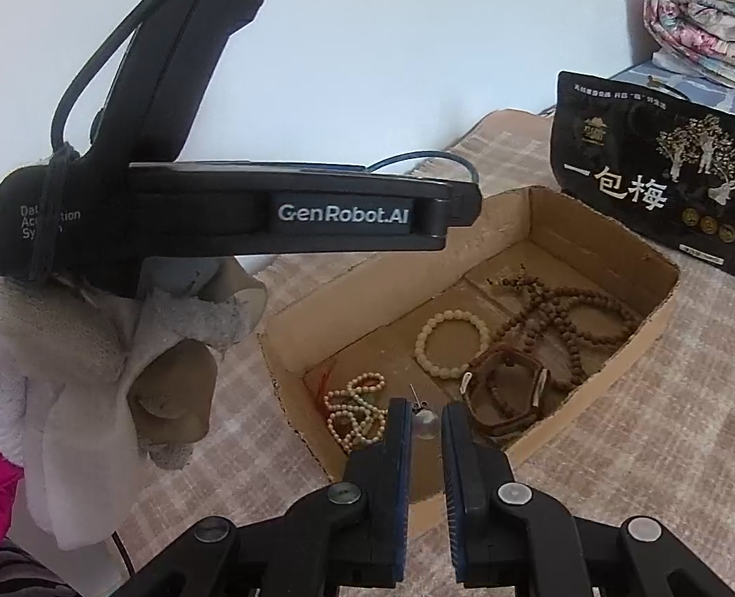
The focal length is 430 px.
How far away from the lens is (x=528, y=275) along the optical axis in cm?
34.0

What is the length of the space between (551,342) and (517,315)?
0.035 m

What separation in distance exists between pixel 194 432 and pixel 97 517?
0.058 meters

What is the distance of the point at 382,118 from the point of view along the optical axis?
1.606 feet

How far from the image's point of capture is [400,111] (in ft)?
1.645

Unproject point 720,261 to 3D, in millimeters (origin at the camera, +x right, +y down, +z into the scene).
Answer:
(315, -35, 286)

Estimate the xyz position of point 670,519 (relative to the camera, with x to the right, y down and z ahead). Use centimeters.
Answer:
(16.9, 13.0, 17.4)

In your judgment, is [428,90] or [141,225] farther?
[428,90]

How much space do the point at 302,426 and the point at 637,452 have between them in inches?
8.10

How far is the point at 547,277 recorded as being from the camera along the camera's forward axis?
1.087 feet

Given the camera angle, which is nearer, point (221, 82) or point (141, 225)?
point (141, 225)

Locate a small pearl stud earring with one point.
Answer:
[426,422]

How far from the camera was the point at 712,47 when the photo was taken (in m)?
0.628

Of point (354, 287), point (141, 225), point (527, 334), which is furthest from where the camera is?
point (354, 287)

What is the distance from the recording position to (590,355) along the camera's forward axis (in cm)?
26.8

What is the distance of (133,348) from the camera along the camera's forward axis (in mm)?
119

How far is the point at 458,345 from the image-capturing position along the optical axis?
12.25 inches

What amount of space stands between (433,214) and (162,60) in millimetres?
82
